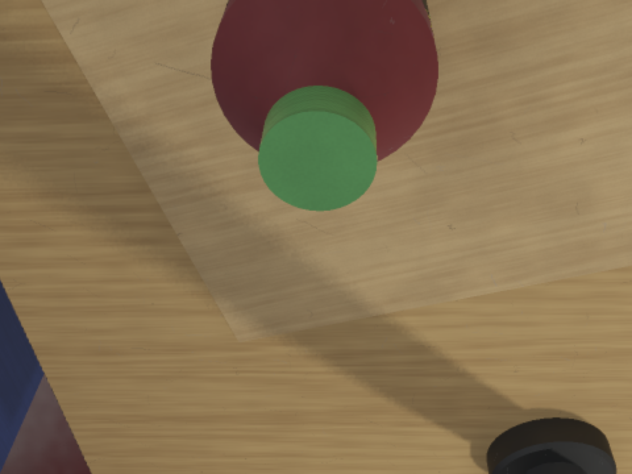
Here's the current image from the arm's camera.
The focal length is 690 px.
distance camera to the bottle at (324, 90) ... 6.8 in
Euclidean distance point (420, 273) to the bottle at (324, 90) ... 9.6 in
point (50, 246) depth estimate ... 16.1 in
z offset point (433, 391) from point (420, 273) ... 2.9 in
distance camera to point (570, 159) ... 13.8 in
depth of point (358, 141) ... 6.7 in
